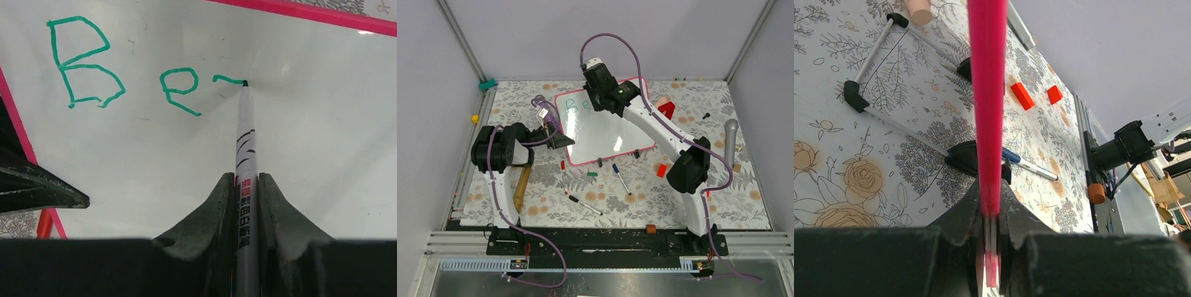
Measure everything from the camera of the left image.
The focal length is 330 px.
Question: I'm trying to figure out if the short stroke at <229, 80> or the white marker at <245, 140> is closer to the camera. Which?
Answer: the white marker

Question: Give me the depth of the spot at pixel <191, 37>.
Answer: 17.1 cm

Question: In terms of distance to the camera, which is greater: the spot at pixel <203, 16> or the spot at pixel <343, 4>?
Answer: the spot at pixel <343, 4>

